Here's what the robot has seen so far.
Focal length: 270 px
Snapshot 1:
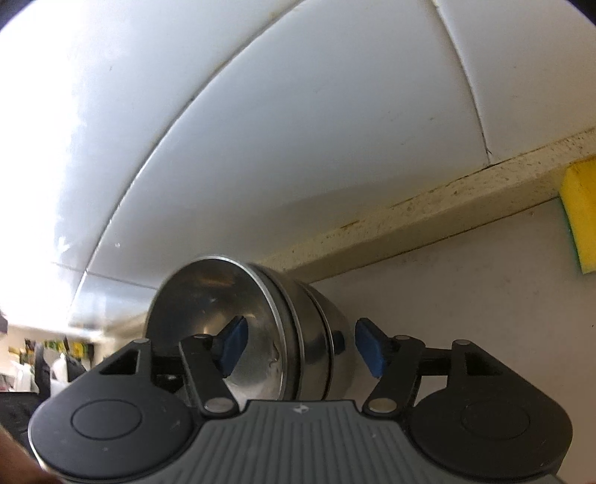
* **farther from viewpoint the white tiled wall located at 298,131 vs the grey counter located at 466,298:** grey counter
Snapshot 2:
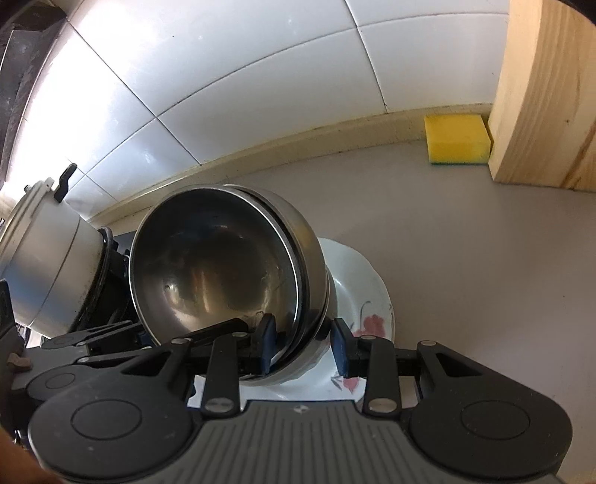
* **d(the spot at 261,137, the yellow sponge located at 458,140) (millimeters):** 276
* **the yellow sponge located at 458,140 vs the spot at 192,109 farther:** spot at 192,109
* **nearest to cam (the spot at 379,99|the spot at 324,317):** spot at 324,317
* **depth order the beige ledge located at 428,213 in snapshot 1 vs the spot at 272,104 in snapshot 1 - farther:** beige ledge located at 428,213 in snapshot 1
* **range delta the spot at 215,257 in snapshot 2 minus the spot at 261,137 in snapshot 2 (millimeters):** -229
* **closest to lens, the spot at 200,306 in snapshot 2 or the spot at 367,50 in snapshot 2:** spot at 200,306 in snapshot 2
